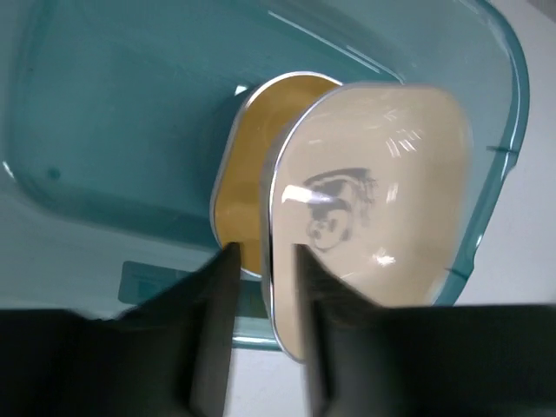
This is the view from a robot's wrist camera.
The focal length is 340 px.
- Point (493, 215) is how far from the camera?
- 37.9 cm
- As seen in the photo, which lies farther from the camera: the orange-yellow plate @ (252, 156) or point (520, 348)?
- the orange-yellow plate @ (252, 156)
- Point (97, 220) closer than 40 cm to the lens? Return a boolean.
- true
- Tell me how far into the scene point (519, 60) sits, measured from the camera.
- 23.3 cm
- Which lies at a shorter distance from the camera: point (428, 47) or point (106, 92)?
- point (106, 92)
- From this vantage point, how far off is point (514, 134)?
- 24.8 cm
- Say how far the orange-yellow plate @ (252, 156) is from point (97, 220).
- 12.5 cm
